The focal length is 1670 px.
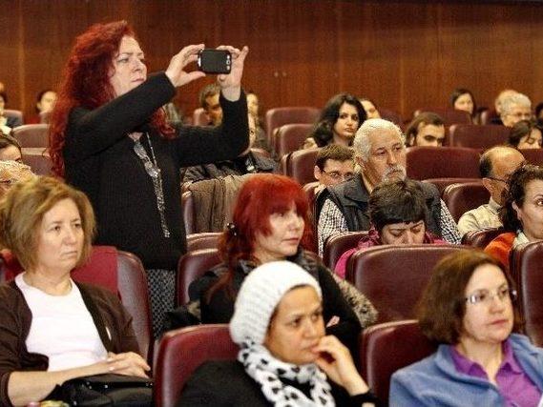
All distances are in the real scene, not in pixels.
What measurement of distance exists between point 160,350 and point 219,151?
1.16 m

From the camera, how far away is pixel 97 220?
4543 mm

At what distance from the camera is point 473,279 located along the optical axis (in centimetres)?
369

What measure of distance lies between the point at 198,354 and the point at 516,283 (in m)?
1.42

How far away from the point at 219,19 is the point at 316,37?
870 mm

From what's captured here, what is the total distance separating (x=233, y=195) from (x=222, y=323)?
2.31 meters

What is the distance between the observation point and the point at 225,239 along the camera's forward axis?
13.7 ft

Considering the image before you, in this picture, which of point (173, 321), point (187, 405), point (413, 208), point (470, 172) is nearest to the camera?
point (187, 405)

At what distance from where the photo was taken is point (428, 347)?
386 cm

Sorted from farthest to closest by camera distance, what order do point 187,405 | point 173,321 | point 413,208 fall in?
point 413,208
point 173,321
point 187,405

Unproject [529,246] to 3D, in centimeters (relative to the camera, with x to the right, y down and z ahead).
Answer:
(72, 12, 471)

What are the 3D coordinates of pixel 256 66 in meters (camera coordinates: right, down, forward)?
(-0.13, -1.13, 13.80)

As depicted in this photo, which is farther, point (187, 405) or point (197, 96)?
point (197, 96)

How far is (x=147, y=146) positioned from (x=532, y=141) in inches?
189

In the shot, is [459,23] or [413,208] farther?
[459,23]

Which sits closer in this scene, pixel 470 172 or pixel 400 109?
pixel 470 172

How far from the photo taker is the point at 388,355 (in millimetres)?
3778

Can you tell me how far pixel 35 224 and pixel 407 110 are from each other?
10432 millimetres

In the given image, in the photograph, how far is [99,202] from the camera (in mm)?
4543

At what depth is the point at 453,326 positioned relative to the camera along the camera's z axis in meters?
3.69

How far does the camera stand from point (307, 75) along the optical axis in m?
13.9

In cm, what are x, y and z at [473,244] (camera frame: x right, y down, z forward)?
(64, 13, 533)

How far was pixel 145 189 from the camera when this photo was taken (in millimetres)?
4538
